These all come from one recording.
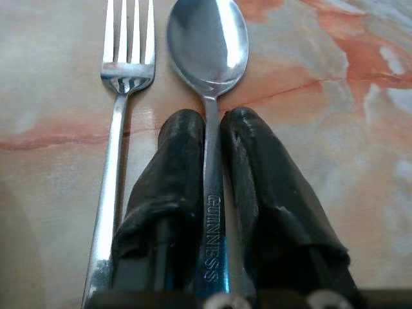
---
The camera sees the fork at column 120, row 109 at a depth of 0.10 m.
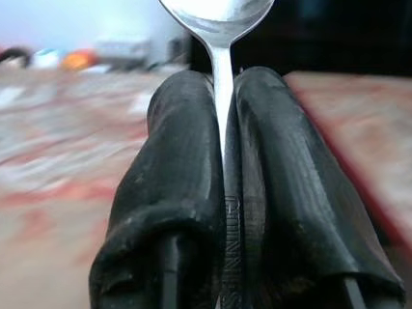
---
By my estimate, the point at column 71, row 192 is 0.39 m from the camera.
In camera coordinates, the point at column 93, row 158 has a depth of 0.46 m.
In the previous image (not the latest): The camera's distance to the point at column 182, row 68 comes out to 0.12 m.
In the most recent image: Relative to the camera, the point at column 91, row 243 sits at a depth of 0.32 m.
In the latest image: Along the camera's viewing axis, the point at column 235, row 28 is 0.11 m out.
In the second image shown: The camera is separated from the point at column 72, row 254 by 0.31 m.
